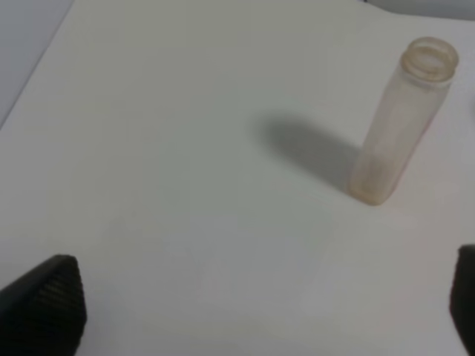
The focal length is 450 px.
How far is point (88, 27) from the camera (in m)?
0.528
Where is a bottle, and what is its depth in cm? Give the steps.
Location: (400, 126)
Opposite edges: (362, 201), (441, 39)
Size in pixels = √((441 − 362)² + (201 − 39)²) = 180 px
Physical size ≈ 13.8 cm
Depth = focal length × physical size / size in pixels = 450 × 13.8 / 180 = 34.5 cm
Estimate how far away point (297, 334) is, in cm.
30.0
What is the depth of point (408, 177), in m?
0.395
